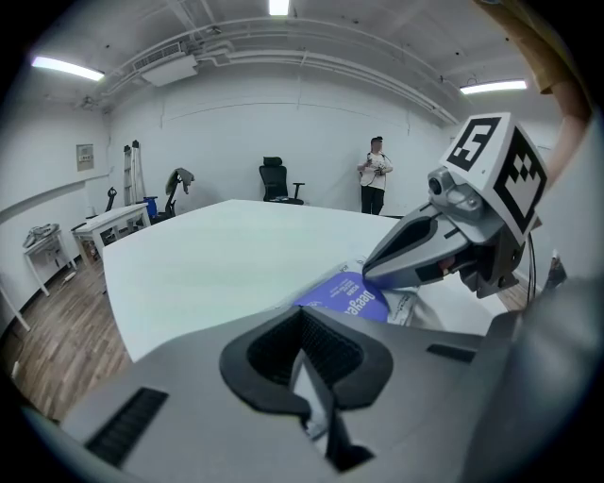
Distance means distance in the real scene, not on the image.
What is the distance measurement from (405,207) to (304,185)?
8.954 feet

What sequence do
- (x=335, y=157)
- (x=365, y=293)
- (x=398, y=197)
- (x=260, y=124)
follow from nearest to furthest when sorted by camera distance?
(x=365, y=293), (x=260, y=124), (x=335, y=157), (x=398, y=197)

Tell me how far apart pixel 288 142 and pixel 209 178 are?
1.574 metres

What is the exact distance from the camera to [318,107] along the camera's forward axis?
202.1 cm

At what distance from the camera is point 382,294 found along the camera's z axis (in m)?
0.125

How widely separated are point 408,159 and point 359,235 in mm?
3848

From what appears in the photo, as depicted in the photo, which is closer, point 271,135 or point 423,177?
point 271,135

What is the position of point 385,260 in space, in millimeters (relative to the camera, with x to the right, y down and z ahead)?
(82, 22, 124)

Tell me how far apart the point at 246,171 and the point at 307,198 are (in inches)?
48.99

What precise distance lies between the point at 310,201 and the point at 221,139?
2025mm

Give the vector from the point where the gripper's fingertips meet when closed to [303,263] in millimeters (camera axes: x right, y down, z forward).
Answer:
(-2, -13, 114)

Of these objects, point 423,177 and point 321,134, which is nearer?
point 321,134

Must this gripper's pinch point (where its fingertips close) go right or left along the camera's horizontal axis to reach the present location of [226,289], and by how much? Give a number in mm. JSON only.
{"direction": "left", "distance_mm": 99}

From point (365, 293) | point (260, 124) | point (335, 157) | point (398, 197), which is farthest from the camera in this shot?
point (398, 197)

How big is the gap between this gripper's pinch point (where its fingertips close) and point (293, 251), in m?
0.152

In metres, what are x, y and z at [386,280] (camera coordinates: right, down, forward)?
(0.082, 0.040, 0.119)

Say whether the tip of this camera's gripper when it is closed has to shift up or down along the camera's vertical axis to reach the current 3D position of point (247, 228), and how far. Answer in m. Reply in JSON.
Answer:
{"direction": "up", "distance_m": 0.078}

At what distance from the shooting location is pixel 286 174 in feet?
8.109

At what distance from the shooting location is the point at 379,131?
7.628 feet

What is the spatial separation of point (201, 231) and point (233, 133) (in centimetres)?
265.2

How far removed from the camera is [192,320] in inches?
4.46

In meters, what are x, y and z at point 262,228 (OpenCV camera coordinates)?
(-0.093, -0.025, 0.352)

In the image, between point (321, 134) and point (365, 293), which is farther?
point (321, 134)

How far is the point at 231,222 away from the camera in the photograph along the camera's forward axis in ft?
1.275

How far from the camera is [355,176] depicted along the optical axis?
2684 millimetres

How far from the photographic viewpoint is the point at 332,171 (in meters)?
2.575

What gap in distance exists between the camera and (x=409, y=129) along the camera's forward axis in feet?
7.683
